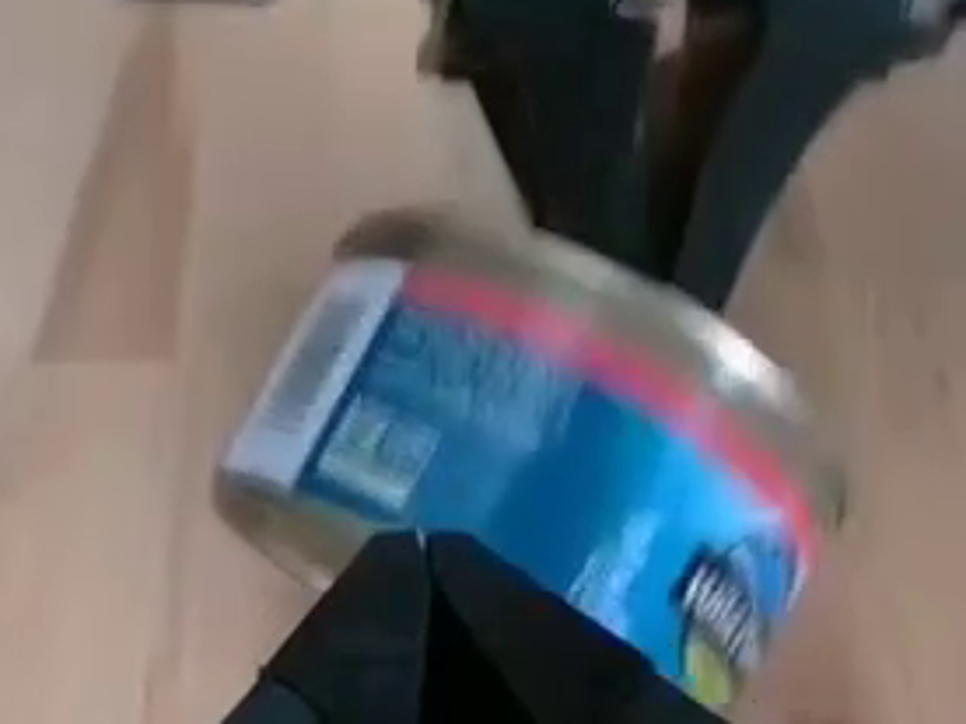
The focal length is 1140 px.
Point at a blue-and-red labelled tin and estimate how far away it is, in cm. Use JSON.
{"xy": [509, 400], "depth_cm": 13.3}
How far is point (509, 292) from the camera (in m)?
0.14
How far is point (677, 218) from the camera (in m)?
0.18
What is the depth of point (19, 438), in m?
0.23
